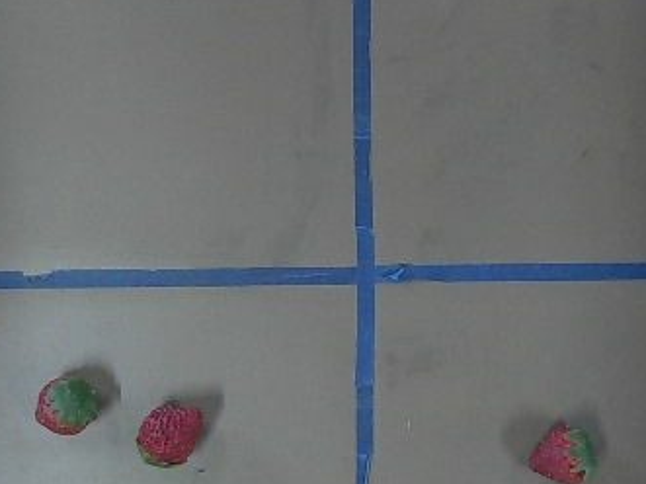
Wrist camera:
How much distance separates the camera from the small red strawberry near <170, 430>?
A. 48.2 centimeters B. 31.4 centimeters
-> A. 48.2 centimeters
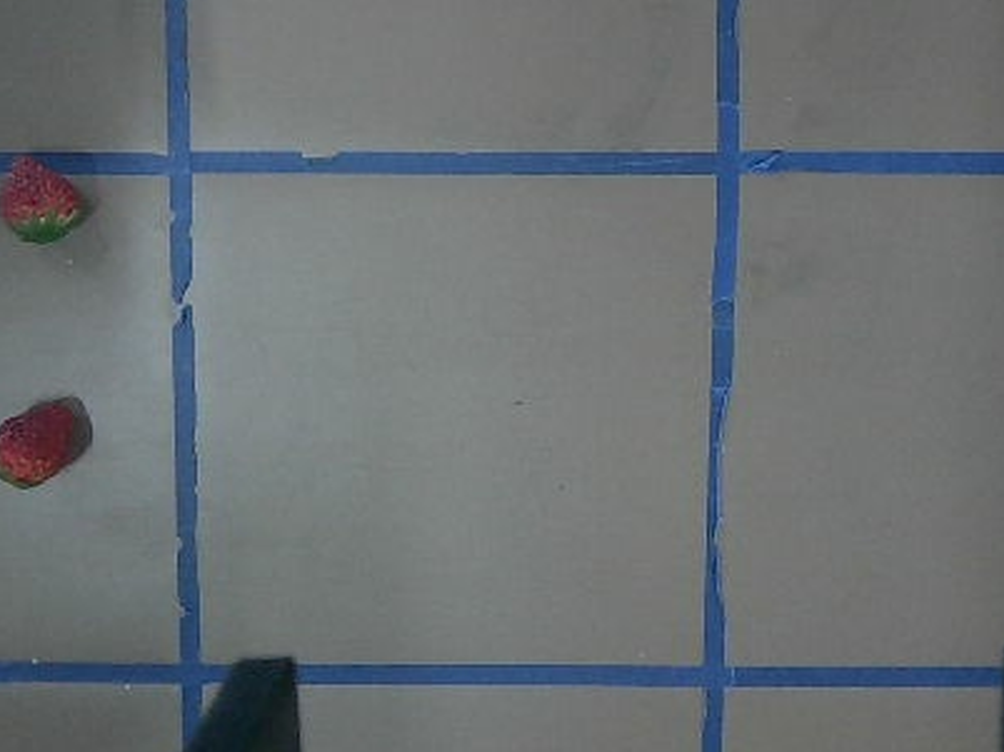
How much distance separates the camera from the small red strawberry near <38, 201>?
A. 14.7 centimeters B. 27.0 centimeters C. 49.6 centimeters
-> C. 49.6 centimeters
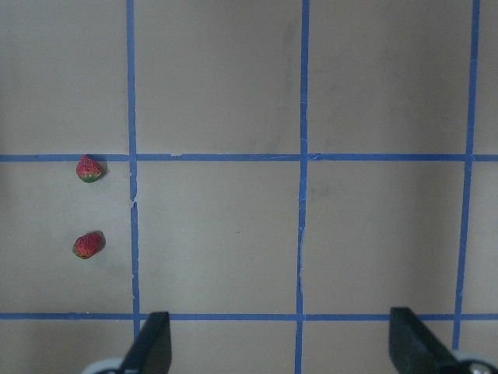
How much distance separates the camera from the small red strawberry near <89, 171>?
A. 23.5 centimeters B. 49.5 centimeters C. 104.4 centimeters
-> B. 49.5 centimeters
